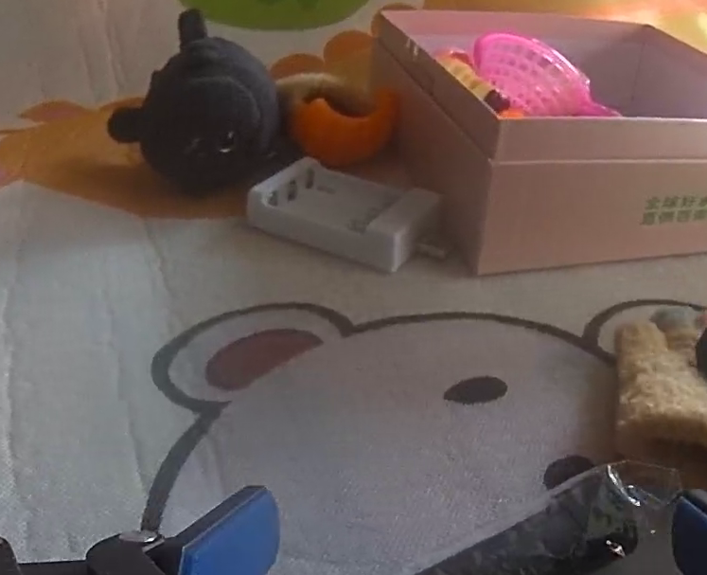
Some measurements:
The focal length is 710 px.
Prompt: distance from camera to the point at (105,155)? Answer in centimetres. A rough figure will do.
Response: 37 centimetres

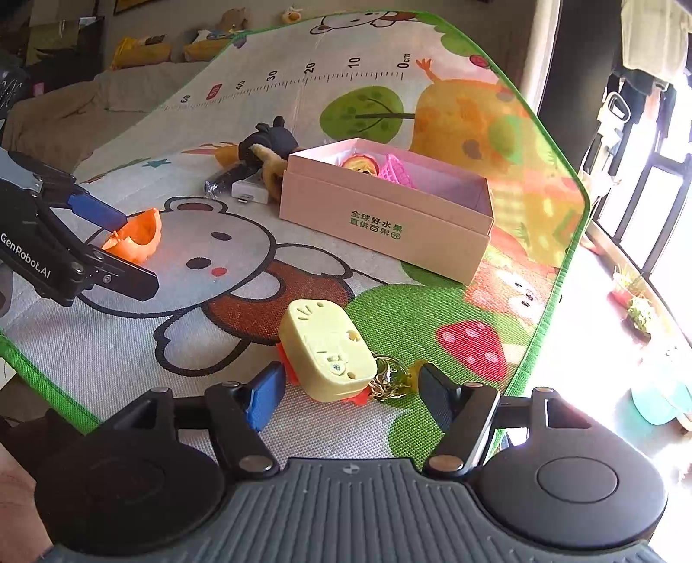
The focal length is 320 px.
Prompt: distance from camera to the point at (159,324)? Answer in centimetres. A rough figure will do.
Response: 17 centimetres

